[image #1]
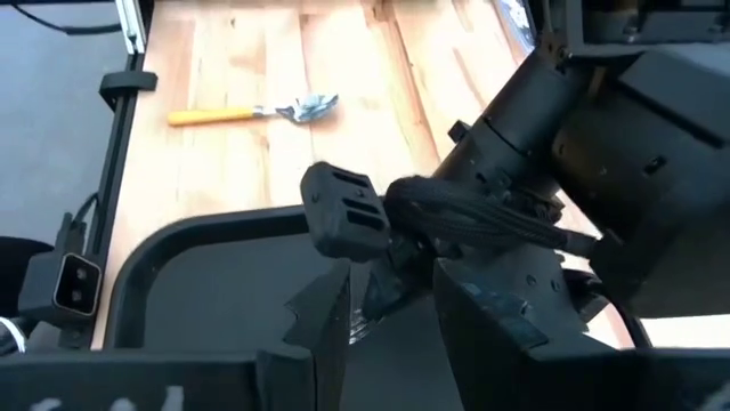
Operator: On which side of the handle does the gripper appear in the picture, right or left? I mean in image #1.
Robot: Right
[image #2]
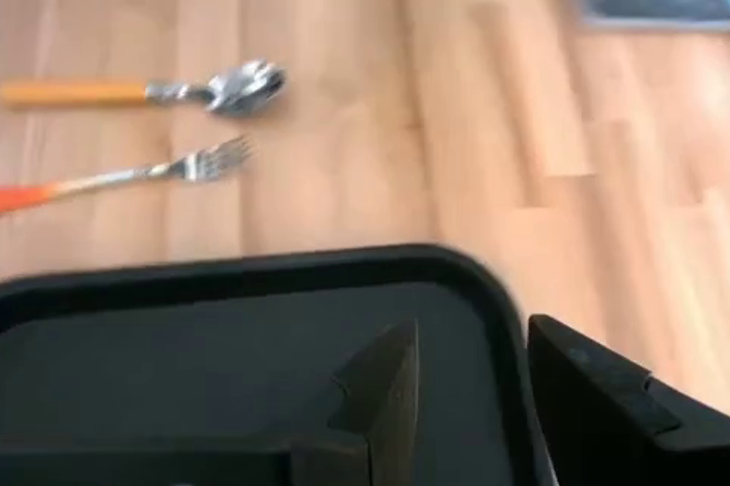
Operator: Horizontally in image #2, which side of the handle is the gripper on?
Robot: Right
